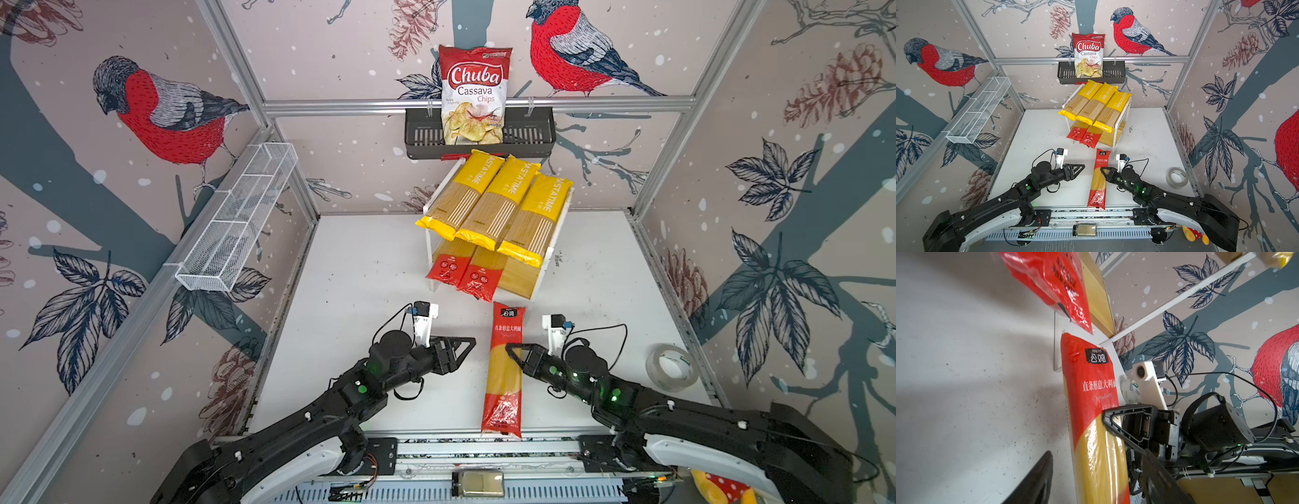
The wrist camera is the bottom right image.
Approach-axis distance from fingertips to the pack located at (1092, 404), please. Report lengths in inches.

Roughly 3.4 in.

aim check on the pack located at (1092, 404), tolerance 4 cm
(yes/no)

yes

